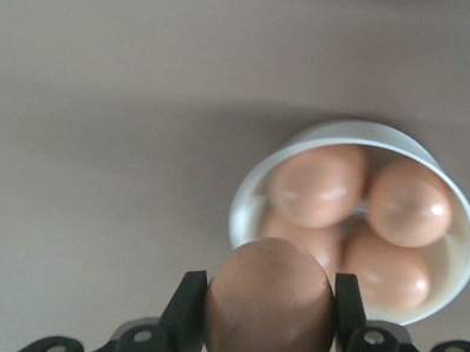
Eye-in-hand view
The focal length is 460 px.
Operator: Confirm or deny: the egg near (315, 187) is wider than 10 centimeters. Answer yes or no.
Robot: no
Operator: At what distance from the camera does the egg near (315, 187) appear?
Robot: 21 centimeters
